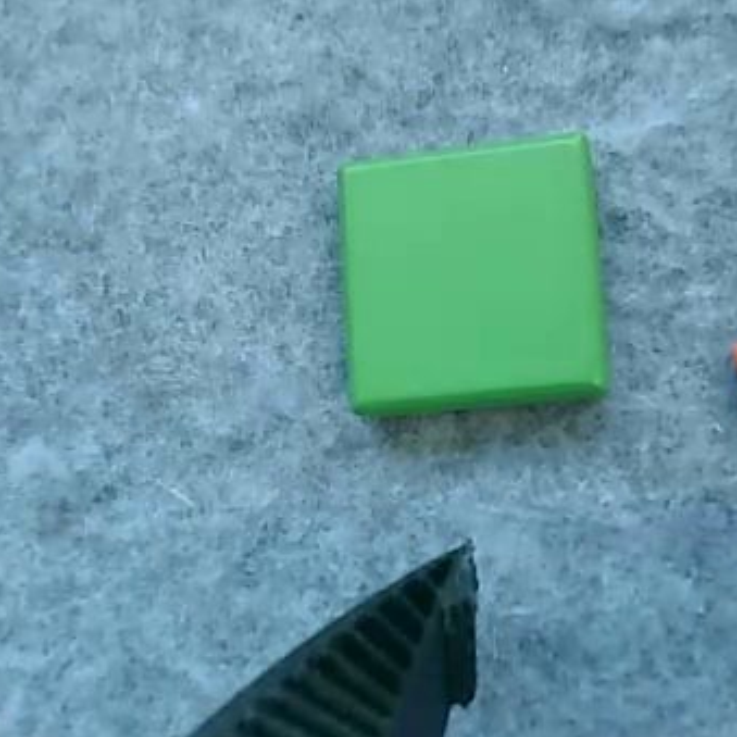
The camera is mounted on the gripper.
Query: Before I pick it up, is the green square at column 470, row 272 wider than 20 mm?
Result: yes
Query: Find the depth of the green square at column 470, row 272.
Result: 129 mm
